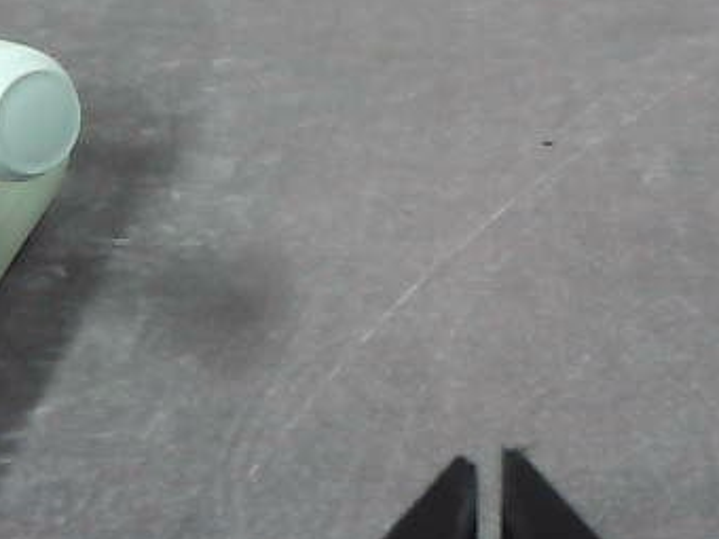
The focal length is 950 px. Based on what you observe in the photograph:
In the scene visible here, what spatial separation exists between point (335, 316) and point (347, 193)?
0.086m

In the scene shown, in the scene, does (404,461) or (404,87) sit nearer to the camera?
(404,461)

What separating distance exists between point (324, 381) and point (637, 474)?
0.341 ft

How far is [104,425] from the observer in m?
0.302

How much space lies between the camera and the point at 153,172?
43.2 centimetres

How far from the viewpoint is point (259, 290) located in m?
0.356

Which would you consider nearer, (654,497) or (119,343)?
(654,497)

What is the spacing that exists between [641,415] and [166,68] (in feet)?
1.109

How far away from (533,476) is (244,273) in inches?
10.33

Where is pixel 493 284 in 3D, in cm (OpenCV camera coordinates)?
(5.0, 0.6, 35.3)

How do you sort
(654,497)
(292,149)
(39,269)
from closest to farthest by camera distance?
(654,497) → (39,269) → (292,149)

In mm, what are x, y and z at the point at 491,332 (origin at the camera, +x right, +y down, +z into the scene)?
(46, 22, 329)

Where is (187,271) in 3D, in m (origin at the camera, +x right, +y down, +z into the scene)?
(-0.063, 0.001, 0.367)

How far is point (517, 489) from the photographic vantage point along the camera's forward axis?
0.108 m

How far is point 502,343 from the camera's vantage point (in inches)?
12.79

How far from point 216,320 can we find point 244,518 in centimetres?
9.2

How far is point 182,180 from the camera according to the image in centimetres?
42.4

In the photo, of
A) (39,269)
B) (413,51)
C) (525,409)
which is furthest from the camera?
(413,51)

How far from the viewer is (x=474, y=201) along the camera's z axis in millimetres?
403

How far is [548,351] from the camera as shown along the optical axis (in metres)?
0.320

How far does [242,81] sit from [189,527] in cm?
29.6

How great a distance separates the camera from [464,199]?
1.329 feet

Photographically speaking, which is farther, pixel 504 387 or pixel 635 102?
pixel 635 102
